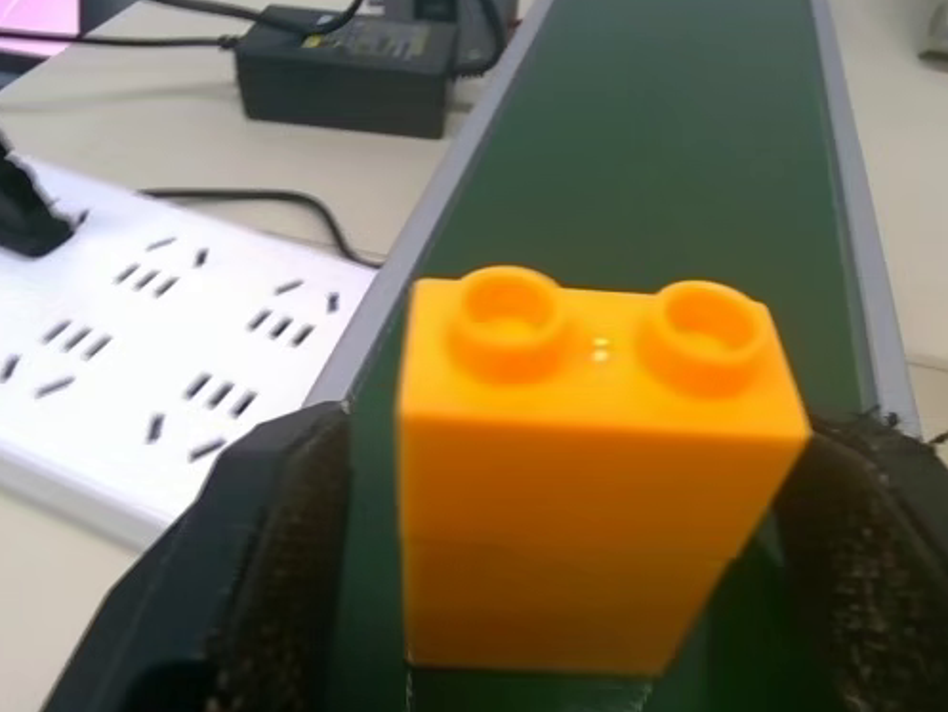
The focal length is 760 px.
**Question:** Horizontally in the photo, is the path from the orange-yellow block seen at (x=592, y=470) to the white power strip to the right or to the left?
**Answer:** left

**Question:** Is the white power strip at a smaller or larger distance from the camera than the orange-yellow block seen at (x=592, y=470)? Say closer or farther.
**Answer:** farther

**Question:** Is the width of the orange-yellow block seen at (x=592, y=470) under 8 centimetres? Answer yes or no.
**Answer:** yes

